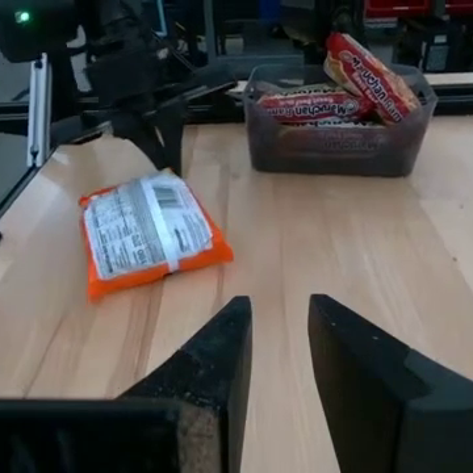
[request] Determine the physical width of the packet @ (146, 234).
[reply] 10.2 cm.
